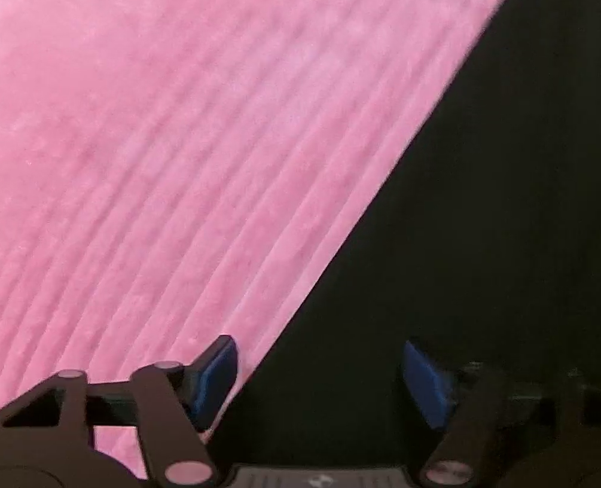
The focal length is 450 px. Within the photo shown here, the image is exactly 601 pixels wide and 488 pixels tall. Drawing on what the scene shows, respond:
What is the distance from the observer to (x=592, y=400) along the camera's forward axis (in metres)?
0.080

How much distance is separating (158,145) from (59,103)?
0.098 meters

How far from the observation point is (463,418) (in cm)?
7.7

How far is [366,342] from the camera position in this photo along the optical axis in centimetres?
17.8

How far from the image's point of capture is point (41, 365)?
8.57 inches

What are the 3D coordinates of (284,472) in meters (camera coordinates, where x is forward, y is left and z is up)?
(0.063, 0.003, -0.035)

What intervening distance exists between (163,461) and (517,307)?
15.0 cm

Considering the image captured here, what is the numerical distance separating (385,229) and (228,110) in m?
0.102

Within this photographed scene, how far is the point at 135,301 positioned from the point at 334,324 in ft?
0.330

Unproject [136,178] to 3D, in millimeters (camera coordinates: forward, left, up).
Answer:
(226, 88, 35)

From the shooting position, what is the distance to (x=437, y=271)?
177mm

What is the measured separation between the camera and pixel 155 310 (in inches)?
8.16

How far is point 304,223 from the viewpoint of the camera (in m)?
0.198

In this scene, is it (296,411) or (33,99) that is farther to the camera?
(33,99)

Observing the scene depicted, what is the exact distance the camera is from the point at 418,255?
7.12 inches

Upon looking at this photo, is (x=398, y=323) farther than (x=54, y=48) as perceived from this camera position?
No

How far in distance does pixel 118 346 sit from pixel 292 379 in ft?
0.305

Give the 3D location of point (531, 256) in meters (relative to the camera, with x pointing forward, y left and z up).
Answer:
(0.169, -0.096, -0.005)

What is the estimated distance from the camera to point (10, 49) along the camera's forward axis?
0.953ft

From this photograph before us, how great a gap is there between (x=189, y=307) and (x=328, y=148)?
0.098m
